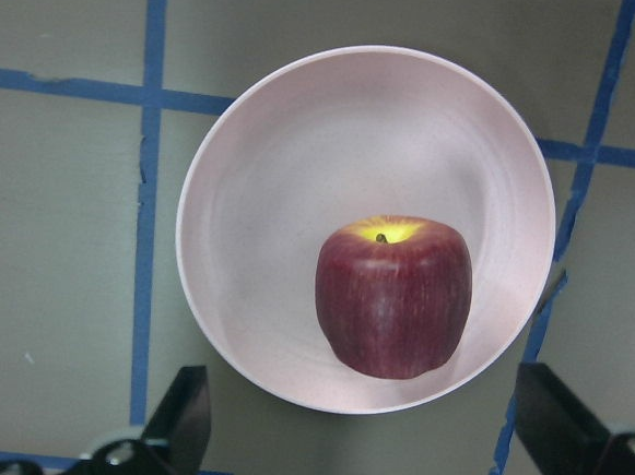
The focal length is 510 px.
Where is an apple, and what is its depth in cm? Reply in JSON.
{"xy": [394, 277], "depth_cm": 21.9}
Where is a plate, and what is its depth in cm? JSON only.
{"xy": [352, 133], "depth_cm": 27.0}
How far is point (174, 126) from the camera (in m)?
0.271
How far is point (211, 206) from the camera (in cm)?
27.0
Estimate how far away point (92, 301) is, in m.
0.300
